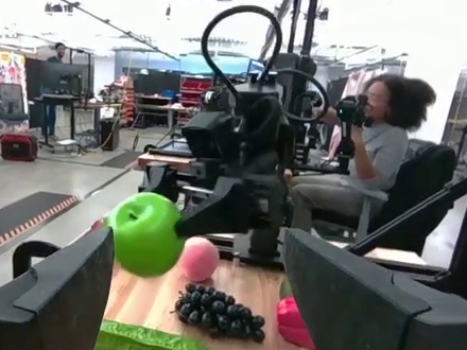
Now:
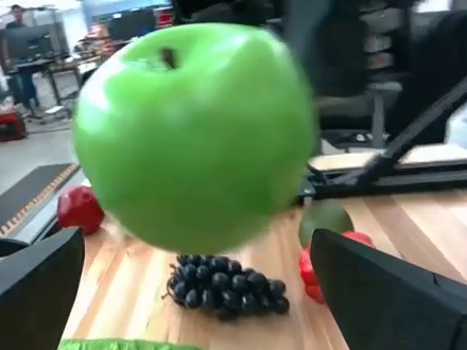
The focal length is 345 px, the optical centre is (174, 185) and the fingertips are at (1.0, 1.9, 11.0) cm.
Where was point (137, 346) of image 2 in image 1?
[157, 333]
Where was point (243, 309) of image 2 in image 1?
[231, 330]
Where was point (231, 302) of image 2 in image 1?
[224, 324]
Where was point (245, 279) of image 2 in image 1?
[237, 309]
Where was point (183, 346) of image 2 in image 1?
[190, 340]
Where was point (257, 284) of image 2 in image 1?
[244, 315]
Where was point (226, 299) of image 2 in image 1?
[220, 321]
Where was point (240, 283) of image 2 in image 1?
[233, 311]
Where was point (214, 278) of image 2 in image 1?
[214, 304]
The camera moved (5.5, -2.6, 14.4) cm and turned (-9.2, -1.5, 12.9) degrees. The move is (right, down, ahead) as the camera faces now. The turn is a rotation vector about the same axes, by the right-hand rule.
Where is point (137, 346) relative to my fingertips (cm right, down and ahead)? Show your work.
Match in image 1: (157, 333)
Lens distortion: small
Corrected for the turn = (157, 333) rotated by (9.2, 1.5, -12.9) degrees = (192, 271)
Disparity in y = 271 - 346 = -75 px
Pixels from centre = 271 - 185 = 86 px
Depth = (focal length × move down - pixels from centre × move ahead) / disparity = (345 × (-2.6) - 86 × 14.4) / (-75) = (-897 - 1238.4) / (-75) = -2135.4 / (-75) = 28.5 cm
Right of the camera = (x - centre x) × depth / focal length = (137 - 174) × 28.5 / 345 = -3.1 cm
Down from the camera = (y - centre y) × depth / focal length = (346 - 185) × 28.5 / 345 = 13.3 cm
Offset = (right, down, depth) - fingertips = (-3.1, 13.3, 28.5) - (1.0, 1.9, 11.0) = (-4.1, 11.4, 17.5) cm
Would the fingertips close on that exact spot? no
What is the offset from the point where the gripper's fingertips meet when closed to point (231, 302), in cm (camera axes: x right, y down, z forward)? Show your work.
Match in image 1: (224, 324)
Lens distortion: small
Corrected for the turn = (224, 324) rotated by (9.2, 1.5, -12.9) degrees = (253, 249)
Disparity in y = 249 - 302 = -53 px
Pixels from centre = 249 - 185 = 64 px
Depth = (focal length × move down - pixels from centre × move ahead) / disparity = (345 × (-2.6) - 64 × 14.4) / (-53) = (-897 - 921.6) / (-53) = -1818.6 / (-53) = 34.3 cm
Right of the camera ≈ 5.8 cm
Down from the camera ≈ 11.8 cm
Offset = (right, down, depth) - fingertips = (5.8, 11.8, 34.3) - (1.0, 1.9, 11.0) = (4.8, 9.9, 23.3) cm
Would the fingertips close on that exact spot? no
